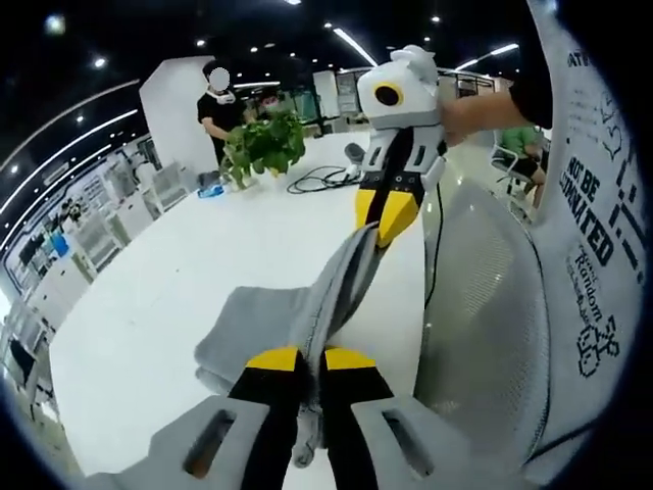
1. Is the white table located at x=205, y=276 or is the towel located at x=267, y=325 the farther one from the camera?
The white table
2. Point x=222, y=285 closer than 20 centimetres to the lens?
No
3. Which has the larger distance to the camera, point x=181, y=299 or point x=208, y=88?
Point x=208, y=88
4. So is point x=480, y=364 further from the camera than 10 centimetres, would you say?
Yes
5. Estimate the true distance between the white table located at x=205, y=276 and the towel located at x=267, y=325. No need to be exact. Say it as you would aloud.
Twenty-five centimetres
